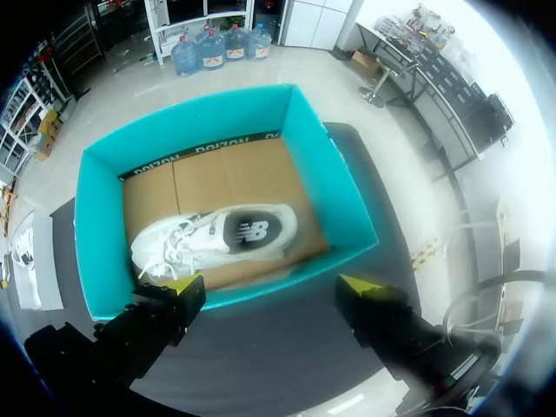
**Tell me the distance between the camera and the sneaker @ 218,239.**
0.207 m

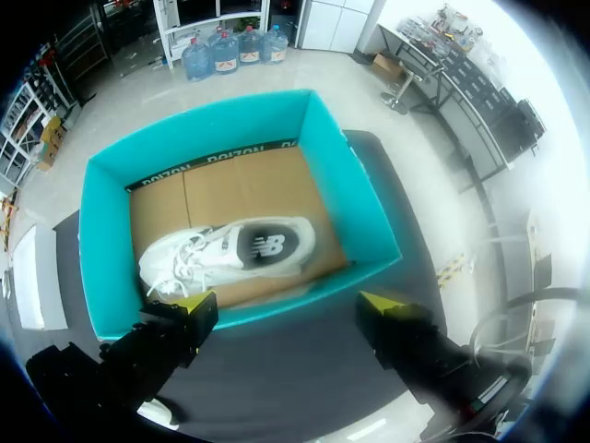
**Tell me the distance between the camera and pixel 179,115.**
0.223 m

